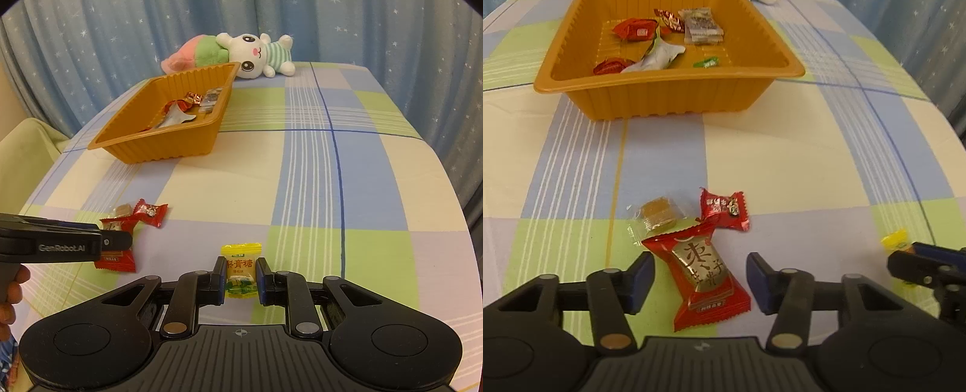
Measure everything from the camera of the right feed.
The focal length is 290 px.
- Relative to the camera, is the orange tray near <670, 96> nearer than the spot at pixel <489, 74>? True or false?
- true
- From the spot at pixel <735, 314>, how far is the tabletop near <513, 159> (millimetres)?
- roughly 226 millimetres
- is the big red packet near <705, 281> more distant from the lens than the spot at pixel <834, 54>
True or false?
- false
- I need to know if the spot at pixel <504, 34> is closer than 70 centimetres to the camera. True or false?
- true
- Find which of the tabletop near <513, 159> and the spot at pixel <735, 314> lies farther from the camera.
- the tabletop near <513, 159>
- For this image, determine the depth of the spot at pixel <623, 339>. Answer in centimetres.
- roughly 6.0 centimetres
